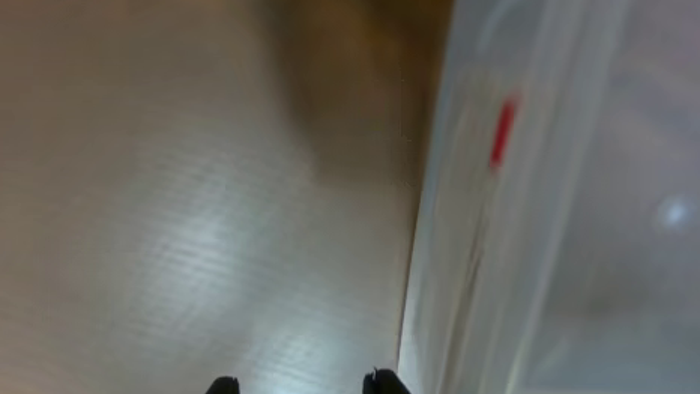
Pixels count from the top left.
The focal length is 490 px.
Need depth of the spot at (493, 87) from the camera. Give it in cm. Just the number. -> 15.5
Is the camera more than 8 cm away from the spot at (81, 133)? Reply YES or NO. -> YES.
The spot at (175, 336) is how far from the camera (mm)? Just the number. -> 173
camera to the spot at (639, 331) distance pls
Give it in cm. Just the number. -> 18.7
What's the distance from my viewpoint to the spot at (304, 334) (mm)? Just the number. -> 177
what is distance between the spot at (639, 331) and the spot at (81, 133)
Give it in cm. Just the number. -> 20.9
